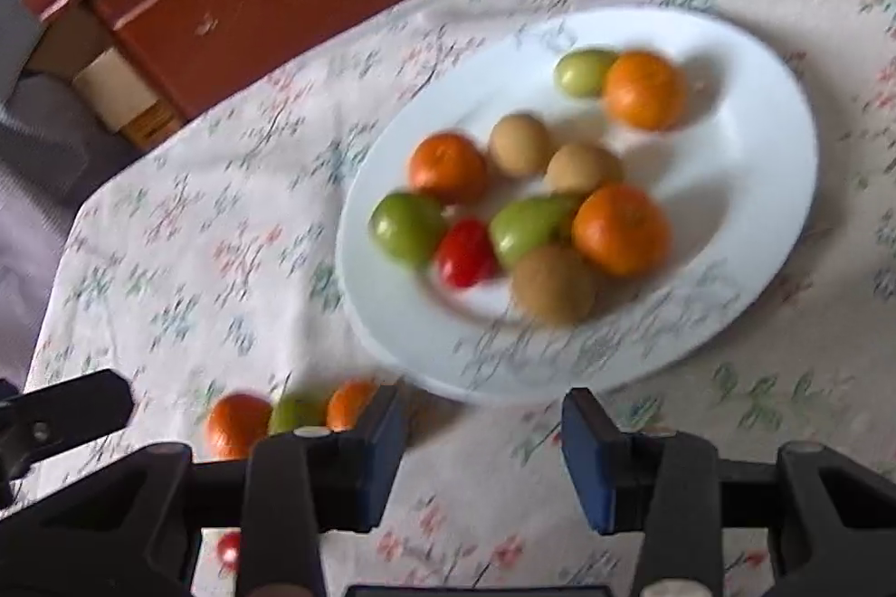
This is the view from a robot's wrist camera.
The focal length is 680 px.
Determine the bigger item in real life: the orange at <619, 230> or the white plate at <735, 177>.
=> The white plate.
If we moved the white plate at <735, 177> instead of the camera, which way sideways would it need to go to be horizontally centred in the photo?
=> Left.
